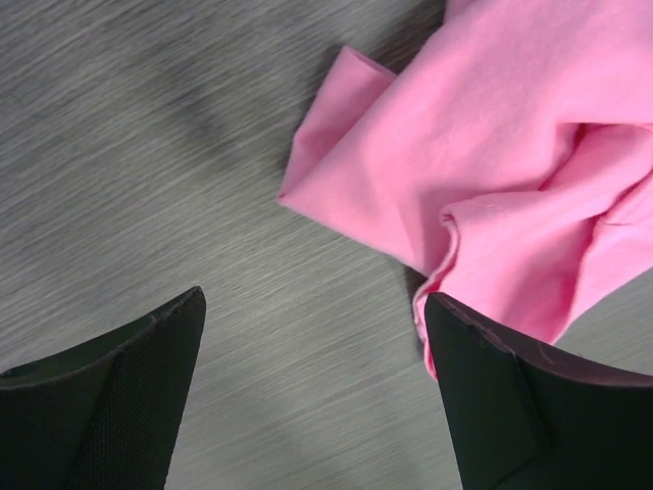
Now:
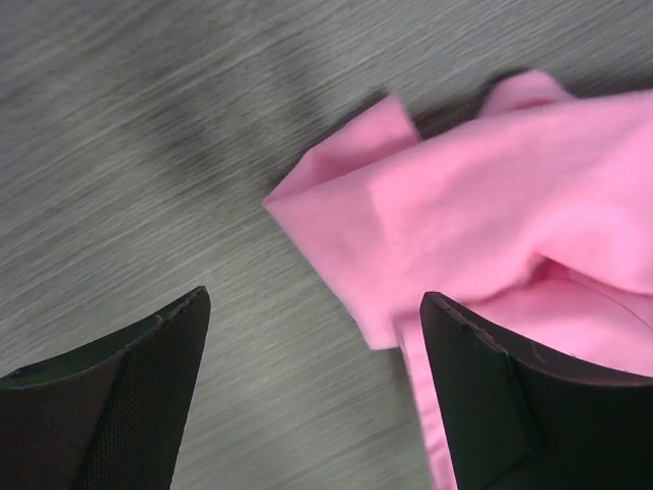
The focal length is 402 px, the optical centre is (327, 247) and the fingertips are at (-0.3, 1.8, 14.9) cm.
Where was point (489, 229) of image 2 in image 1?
[497, 137]
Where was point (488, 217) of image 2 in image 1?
[492, 125]
